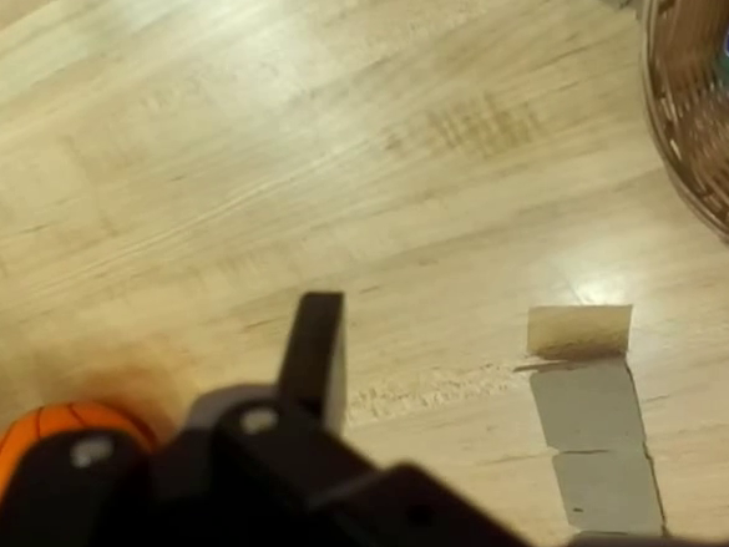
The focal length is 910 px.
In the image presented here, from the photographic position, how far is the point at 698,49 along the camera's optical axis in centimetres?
27.4

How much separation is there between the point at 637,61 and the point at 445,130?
0.260 ft

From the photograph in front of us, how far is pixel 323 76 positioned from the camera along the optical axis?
0.37m

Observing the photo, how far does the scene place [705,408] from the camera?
37.7 centimetres

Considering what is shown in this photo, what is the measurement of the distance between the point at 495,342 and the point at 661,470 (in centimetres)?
9.3

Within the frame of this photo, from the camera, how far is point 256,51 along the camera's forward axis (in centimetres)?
37.1

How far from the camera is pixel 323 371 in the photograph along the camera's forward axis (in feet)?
0.42

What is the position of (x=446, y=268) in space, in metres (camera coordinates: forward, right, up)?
(0.391, 0.036, 0.002)

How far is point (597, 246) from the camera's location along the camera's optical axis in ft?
1.18

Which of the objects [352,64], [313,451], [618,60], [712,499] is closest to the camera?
[313,451]

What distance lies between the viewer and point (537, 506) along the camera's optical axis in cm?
43.6

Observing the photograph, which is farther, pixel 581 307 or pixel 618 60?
pixel 581 307

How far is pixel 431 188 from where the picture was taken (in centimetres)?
37.5

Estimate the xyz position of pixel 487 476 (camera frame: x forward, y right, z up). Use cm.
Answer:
(43.9, 5.9, -9.7)

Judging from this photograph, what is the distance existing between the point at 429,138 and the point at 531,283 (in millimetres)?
75

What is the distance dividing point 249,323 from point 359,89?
13.7 cm

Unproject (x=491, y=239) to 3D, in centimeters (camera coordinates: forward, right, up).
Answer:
(37.7, 5.3, 1.4)

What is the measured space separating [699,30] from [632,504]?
0.23 meters

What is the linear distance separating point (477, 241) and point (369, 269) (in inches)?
2.10

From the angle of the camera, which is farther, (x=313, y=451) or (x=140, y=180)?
(x=140, y=180)

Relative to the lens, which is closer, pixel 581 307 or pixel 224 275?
pixel 581 307

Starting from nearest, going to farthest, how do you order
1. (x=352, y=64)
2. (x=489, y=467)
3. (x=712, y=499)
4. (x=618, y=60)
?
1. (x=618, y=60)
2. (x=352, y=64)
3. (x=712, y=499)
4. (x=489, y=467)

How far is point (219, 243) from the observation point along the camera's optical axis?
0.43 metres
